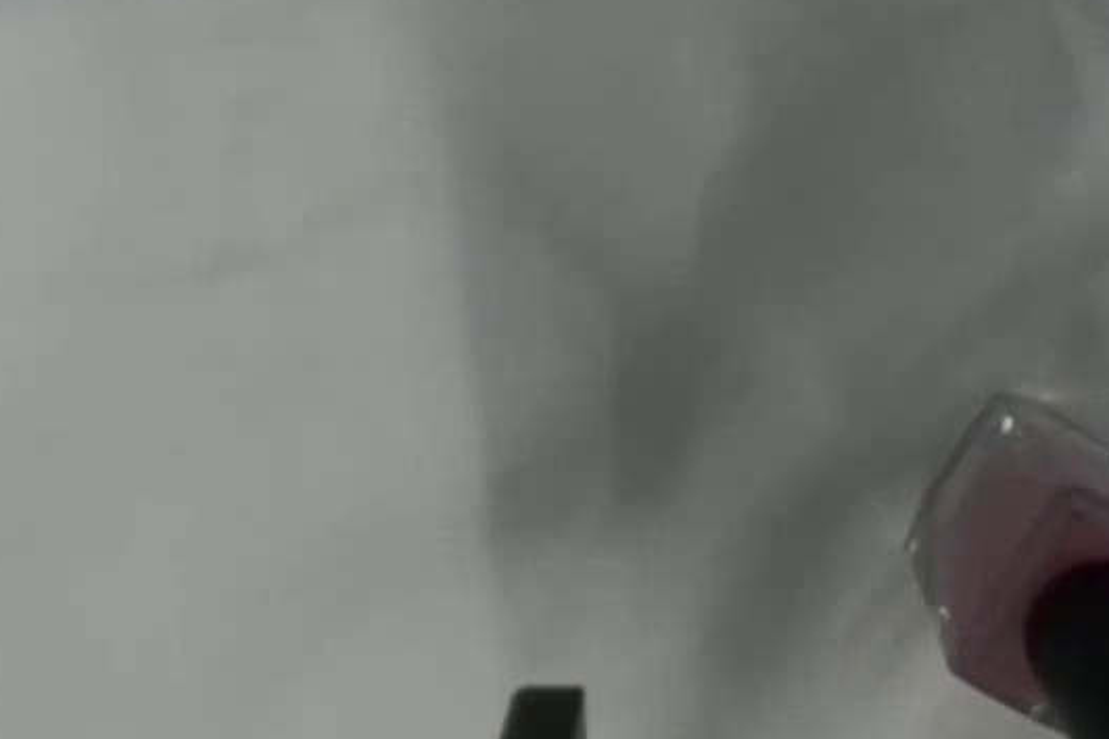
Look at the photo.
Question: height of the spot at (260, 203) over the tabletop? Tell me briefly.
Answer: The spot at (260, 203) is 0.0 cm above the tabletop.

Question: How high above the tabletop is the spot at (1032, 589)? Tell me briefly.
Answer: Relative to the tabletop, the height of the spot at (1032, 589) is 4.2 cm.

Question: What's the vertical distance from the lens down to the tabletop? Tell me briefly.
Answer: The lens's height over the tabletop is 20.5 cm.

